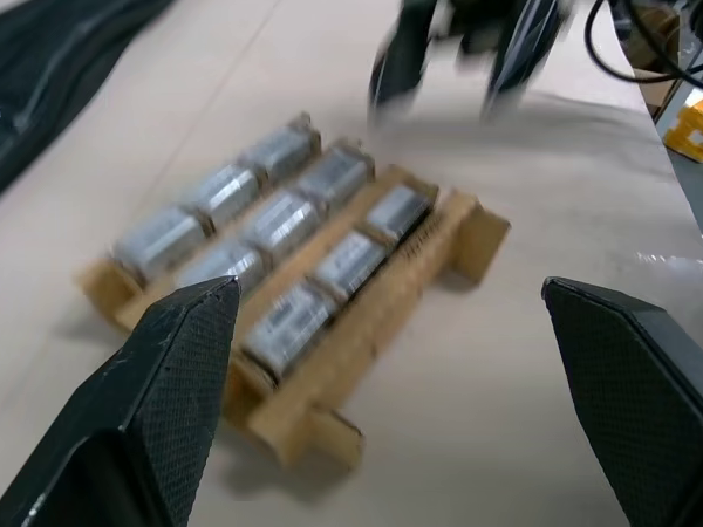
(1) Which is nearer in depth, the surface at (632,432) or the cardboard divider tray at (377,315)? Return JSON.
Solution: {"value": "surface at (632,432)"}
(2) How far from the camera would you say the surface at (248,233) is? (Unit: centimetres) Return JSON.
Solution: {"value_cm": 22.6}
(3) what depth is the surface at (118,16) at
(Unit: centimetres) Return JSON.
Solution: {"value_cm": 44.6}
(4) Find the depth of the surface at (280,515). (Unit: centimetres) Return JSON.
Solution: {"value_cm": 18.6}
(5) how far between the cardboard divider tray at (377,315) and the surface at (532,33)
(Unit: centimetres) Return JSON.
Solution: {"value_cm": 14.2}
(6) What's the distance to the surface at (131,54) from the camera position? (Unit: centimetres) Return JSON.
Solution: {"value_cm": 43.6}
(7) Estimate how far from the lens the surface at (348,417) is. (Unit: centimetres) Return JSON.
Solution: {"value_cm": 21.5}
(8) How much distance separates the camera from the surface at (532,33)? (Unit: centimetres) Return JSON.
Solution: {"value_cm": 19.5}
